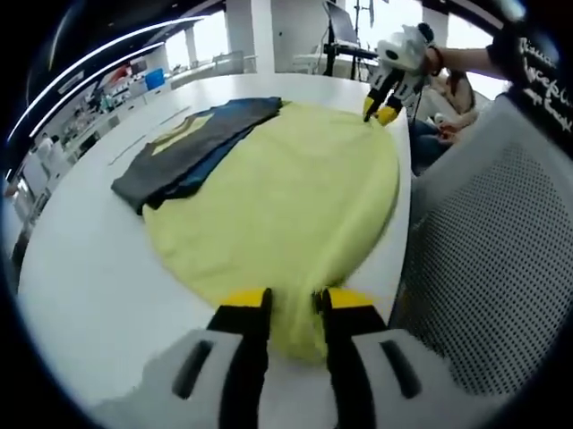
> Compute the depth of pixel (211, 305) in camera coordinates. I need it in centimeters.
about 11.8 cm
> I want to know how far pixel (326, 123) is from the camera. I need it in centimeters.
about 28.7 cm
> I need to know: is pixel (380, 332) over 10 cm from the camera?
nope
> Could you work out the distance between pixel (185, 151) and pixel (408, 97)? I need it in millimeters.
about 363 mm
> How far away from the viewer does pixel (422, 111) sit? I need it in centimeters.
about 141.8 cm
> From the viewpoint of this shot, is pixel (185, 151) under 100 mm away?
nope
